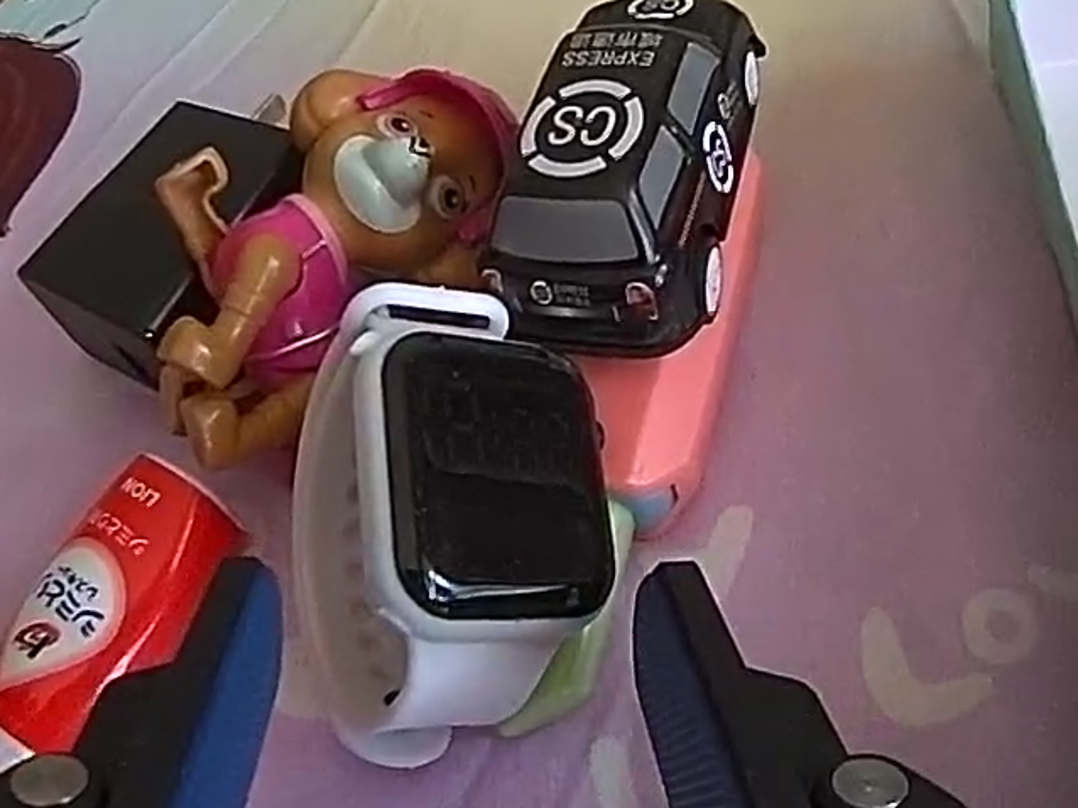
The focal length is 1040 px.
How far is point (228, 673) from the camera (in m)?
0.093
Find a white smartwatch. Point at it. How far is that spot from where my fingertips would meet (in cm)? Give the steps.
Where the fingertips would meet: at (454, 600), depth: about 12.9 cm
White smartwatch: at (450, 480), depth: about 12.0 cm
Forward = object depth - fingertip depth = 12.0 - 12.9 = -0.9 cm
Right of the fingertips: about -0.1 cm
Down from the fingertips: about -1.7 cm
Total distance = sqrt(forward^2 + right^2 + down^2) = sqrt((-0.9)^2 + (-0.1)^2 + (-1.7)^2) = 1.9 cm
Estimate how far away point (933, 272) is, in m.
0.159
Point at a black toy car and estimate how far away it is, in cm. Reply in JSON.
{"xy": [619, 191], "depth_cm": 13.2}
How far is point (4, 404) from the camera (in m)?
0.208
